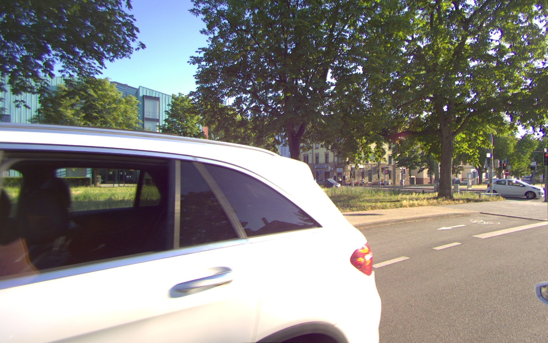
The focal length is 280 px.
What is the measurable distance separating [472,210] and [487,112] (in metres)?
6.62

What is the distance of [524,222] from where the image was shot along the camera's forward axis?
27.3 feet

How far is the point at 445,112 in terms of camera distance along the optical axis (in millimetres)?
14726

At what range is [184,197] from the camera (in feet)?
8.31

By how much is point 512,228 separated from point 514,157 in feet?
251

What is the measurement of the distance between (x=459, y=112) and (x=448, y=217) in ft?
27.3

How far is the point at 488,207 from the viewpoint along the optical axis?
11.6 meters

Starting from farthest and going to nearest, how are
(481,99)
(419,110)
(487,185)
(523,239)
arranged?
(487,185) → (419,110) → (481,99) → (523,239)

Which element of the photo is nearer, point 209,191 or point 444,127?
point 209,191

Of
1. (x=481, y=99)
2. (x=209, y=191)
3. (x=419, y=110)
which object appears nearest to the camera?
(x=209, y=191)

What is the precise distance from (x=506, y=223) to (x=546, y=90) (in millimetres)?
8692

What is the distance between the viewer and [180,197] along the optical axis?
8.22 ft

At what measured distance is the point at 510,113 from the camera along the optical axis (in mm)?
14237

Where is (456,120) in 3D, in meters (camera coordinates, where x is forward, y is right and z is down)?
(16.35, 10.50, -2.96)

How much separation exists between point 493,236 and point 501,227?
1613 mm

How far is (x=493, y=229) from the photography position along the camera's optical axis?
719cm

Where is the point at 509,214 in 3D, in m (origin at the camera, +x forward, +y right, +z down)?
(9.93, 8.25, 1.39)

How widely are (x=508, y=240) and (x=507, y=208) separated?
6.93 metres

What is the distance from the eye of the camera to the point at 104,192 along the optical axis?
2.19 m

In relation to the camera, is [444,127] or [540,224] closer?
[540,224]

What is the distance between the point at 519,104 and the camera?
43.4ft

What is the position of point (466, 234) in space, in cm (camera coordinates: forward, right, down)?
(662, 449, 137)

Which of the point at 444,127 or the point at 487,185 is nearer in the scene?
the point at 444,127
